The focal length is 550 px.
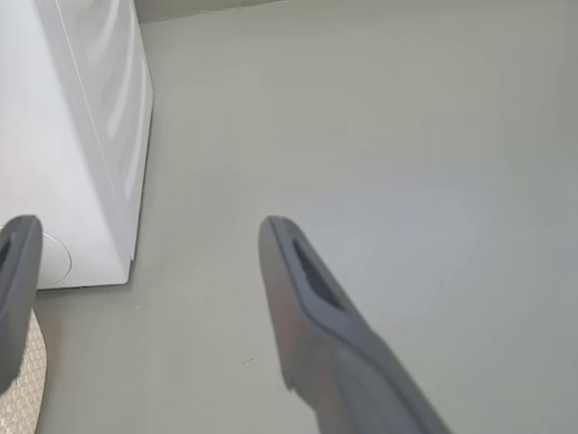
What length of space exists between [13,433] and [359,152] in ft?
1.734

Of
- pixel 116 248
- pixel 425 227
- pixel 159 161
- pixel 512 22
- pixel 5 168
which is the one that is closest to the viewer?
pixel 5 168

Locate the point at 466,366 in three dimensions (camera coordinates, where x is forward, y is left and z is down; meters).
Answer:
(0.534, -0.142, 0.124)

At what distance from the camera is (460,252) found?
631mm

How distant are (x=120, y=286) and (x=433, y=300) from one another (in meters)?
0.316

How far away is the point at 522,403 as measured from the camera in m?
0.510

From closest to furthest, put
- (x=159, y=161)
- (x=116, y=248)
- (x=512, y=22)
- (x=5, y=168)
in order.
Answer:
1. (x=5, y=168)
2. (x=116, y=248)
3. (x=159, y=161)
4. (x=512, y=22)

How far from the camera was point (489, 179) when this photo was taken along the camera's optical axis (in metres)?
0.714

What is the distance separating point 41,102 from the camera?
410 mm

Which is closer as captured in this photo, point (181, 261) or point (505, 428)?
point (505, 428)

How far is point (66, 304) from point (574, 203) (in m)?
0.558

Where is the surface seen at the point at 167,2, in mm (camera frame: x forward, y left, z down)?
(1075, 242, -443)

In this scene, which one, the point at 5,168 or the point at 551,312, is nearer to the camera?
the point at 5,168

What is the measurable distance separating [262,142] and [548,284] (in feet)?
1.213

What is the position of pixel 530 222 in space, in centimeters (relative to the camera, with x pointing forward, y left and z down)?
(66.0, -24.3, 0.2)

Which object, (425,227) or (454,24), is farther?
(454,24)

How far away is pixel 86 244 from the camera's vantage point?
0.530 metres

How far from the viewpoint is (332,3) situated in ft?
3.656

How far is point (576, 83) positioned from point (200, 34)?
0.618m

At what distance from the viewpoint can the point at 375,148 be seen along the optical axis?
30.20 inches

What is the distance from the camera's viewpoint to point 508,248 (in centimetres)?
63.2

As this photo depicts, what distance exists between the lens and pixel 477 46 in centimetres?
94.8

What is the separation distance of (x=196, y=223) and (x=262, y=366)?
21.0 cm
